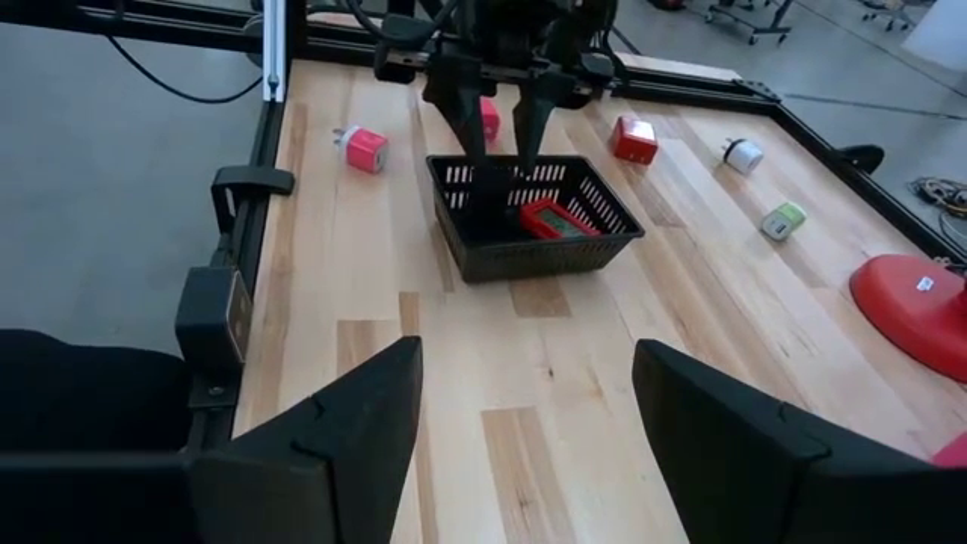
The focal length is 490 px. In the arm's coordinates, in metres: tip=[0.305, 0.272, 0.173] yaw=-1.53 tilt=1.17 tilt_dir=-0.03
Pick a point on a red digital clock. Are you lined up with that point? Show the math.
Red digital clock: at (552, 219)
Where the gripper would land if lowered vertically: below the picture
Gap right in the picture ≈ 0.077 m
Gap up in the picture ≈ 0.270 m
Picture right, in the arm's axes = (cos(yaw), sin(yaw)) = (cos(-1.53), sin(-1.53)) = (0.041, -0.999)
Picture up, in the arm's axes = (-sin(yaw), cos(yaw)) = (0.999, 0.041)
Move = gap right · picture right + gap up · picture up = 0.077 · (0.041, -0.999) + 0.270 · (0.999, 0.041) = (0.273, -0.066) m
New position = tip + move = (0.305, 0.272) + (0.273, -0.066) = (0.578, 0.206) m
Length of the move = √(0.273² + (-0.066)²) = 0.281 m
Lined up (within 0.02 m)? 0.281 ≥ 0.02, so no
